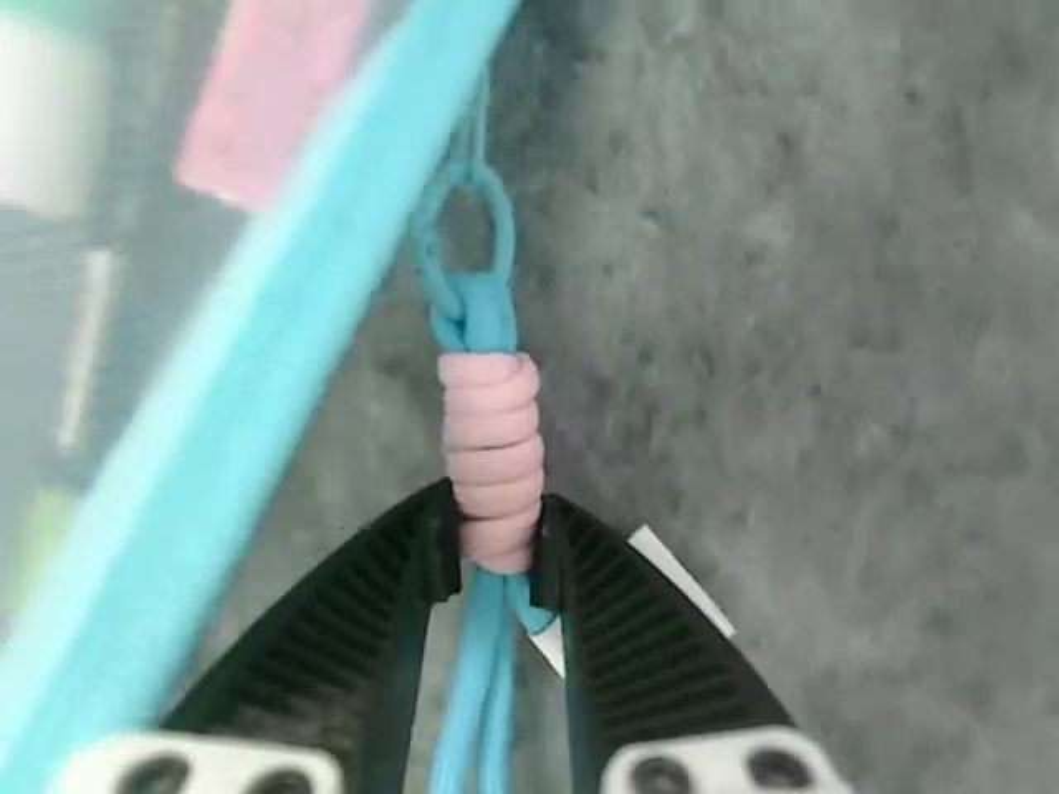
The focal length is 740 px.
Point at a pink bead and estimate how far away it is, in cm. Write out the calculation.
Pixel: (492, 437)
Endpoints: (487, 355), (502, 571)
Span in pixels = sqrt((502 - 487)**2 + (571 - 355)**2) = 217 px
Actual span ~ 3.6 cm
Distance from the camera = focal length * actual span / span in pixels = 740 * 3.6 / 217 = 12.3 cm
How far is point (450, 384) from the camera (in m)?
0.120
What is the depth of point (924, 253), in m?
0.130
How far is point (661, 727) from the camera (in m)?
0.083
